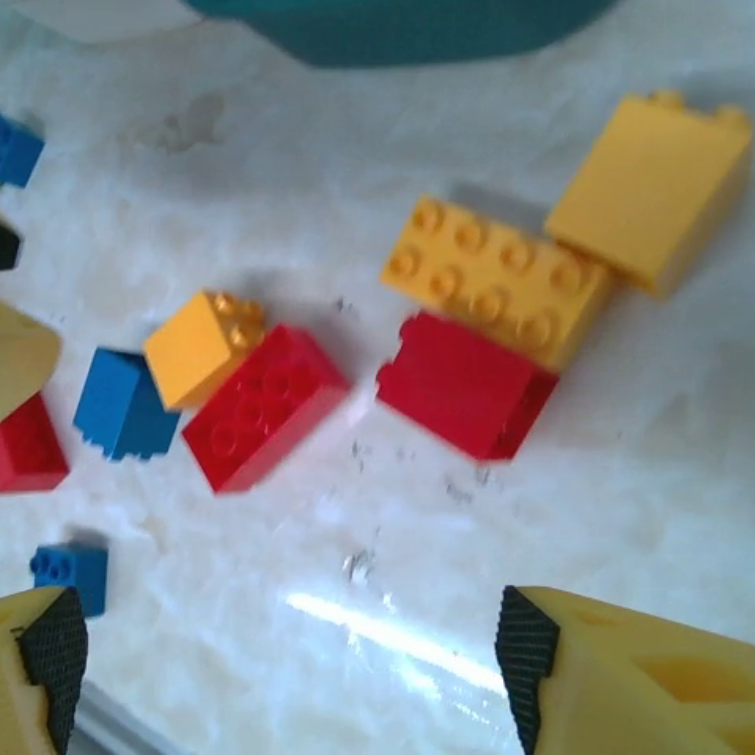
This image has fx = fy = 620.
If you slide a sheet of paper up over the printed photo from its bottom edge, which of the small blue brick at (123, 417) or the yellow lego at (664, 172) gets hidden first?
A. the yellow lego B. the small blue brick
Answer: B.
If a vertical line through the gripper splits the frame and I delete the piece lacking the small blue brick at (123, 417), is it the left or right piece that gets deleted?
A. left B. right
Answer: B.
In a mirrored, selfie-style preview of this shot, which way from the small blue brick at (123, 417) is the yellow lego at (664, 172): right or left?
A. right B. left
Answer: B.
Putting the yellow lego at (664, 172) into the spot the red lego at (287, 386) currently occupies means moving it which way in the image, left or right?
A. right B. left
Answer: B.
